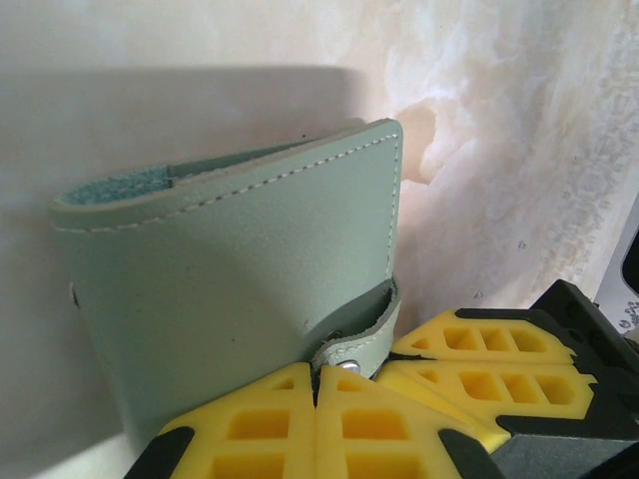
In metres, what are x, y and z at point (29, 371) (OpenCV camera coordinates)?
(-0.049, 0.022, 0.068)

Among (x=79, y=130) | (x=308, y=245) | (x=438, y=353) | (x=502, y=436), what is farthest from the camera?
(x=438, y=353)

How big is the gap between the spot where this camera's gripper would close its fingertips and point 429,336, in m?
0.06

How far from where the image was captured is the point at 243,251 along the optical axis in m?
0.07

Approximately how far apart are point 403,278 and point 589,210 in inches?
11.46

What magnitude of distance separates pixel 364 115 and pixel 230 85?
0.04 m

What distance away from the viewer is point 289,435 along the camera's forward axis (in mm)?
61

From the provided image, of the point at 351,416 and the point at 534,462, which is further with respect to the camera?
the point at 534,462

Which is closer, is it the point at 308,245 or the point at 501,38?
the point at 308,245

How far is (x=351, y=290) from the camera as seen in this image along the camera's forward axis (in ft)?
0.32

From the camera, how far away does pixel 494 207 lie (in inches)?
7.46

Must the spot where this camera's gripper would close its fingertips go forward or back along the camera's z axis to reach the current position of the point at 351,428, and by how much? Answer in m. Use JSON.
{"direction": "back", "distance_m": 0.024}

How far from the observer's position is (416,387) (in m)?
0.12

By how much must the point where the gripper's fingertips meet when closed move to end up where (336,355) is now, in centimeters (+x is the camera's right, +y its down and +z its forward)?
(0.5, -0.7, 0.0)

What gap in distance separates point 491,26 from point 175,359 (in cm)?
14.3

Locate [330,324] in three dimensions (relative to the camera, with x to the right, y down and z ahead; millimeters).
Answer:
(4, 20, 96)

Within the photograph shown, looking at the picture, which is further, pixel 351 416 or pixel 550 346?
pixel 550 346

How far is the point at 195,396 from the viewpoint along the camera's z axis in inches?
2.87

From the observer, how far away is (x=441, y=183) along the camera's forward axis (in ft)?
0.48

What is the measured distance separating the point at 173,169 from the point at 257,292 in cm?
2.8

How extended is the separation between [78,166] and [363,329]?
0.251 feet

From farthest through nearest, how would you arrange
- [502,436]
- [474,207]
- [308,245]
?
[474,207], [502,436], [308,245]

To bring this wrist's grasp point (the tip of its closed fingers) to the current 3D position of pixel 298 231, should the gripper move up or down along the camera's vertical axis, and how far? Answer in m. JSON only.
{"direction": "up", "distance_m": 0.037}

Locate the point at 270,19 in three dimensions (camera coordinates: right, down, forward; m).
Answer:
(-0.008, -0.044, 0.077)

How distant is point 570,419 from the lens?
0.11m

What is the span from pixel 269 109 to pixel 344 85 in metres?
0.02

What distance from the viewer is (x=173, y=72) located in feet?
0.22
